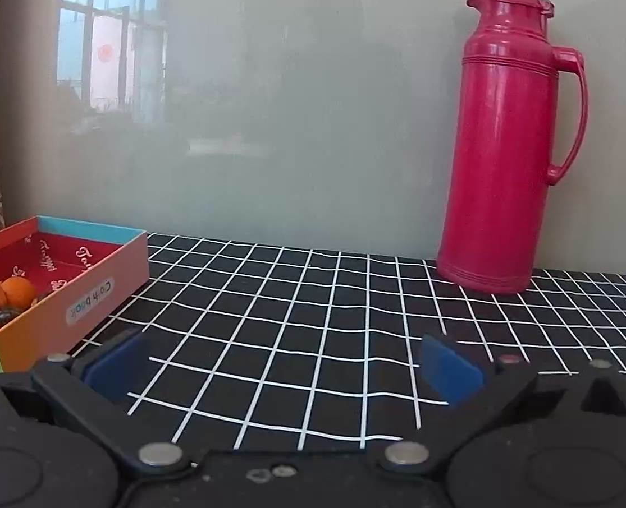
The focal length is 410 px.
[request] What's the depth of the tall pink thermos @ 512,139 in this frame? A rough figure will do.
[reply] approximately 43 cm
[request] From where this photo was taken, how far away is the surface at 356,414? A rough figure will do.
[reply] approximately 28 cm
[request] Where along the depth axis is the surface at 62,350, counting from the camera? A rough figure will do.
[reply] approximately 29 cm
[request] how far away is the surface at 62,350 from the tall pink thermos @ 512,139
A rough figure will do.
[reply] approximately 50 cm
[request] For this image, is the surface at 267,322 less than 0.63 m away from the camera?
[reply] yes
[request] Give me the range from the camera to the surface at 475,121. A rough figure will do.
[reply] approximately 45 cm
